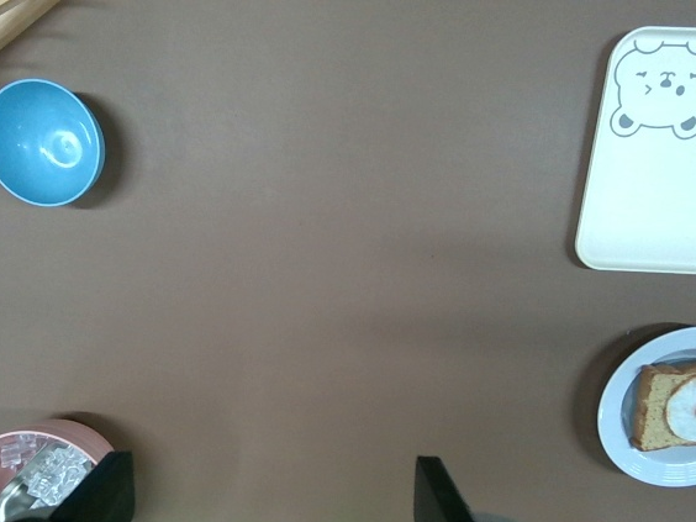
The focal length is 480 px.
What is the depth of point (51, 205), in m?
0.534
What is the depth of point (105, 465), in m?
0.139
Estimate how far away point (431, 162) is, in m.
0.560
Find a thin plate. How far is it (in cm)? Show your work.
Position in the image: (637, 227)
Edges: (636, 30), (636, 270)
Size in pixels = 270 - 30 = 240 px
True size: about 26.8 cm
Depth = focal length * true size / size in pixels = 480 * 26.8 / 240 = 53.6 cm
